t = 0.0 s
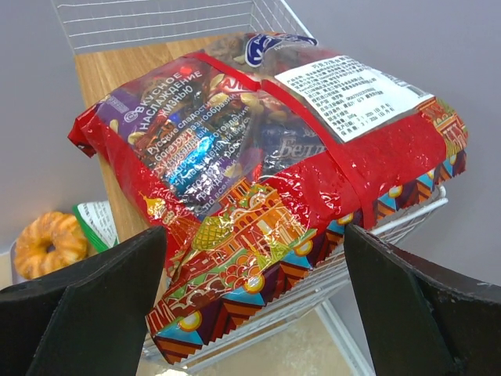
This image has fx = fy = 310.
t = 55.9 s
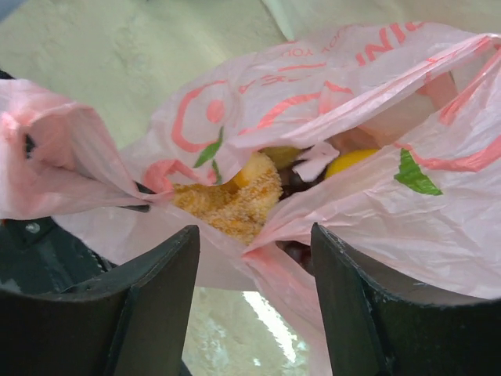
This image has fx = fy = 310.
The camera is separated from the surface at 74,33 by 46.2 cm.
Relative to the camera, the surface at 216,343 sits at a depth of 35.4 cm.
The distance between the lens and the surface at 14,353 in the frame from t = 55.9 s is 4.1 cm.
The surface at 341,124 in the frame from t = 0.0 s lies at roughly 16.5 cm from the camera.
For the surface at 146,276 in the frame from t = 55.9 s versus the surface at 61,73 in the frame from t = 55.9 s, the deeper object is the surface at 61,73 in the frame from t = 55.9 s.
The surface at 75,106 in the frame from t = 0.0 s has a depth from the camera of 45.2 cm.
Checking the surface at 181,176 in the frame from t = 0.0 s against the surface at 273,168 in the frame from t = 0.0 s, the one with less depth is the surface at 273,168 in the frame from t = 0.0 s.
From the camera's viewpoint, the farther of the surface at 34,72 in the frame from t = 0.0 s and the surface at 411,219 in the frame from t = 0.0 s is the surface at 34,72 in the frame from t = 0.0 s.
